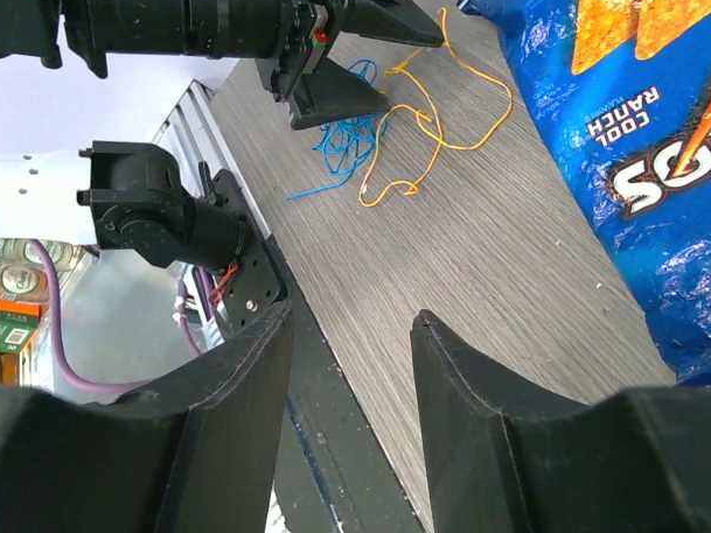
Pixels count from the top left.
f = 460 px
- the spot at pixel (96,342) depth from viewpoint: 63.1 centimetres
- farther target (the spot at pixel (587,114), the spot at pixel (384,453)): the spot at pixel (384,453)
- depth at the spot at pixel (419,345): 13.0 centimetres
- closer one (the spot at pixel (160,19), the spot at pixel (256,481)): the spot at pixel (256,481)
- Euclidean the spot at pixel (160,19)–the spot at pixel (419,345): 23.1 centimetres
